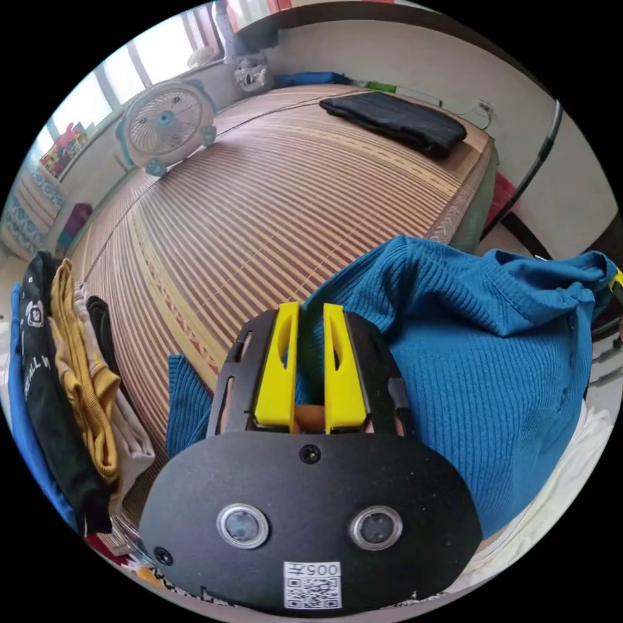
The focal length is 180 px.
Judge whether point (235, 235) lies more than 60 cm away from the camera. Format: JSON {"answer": false}
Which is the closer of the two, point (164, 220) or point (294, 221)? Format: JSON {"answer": "point (294, 221)"}
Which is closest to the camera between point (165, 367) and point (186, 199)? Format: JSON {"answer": "point (165, 367)"}
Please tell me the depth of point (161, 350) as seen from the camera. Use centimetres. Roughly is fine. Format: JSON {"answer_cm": 20}
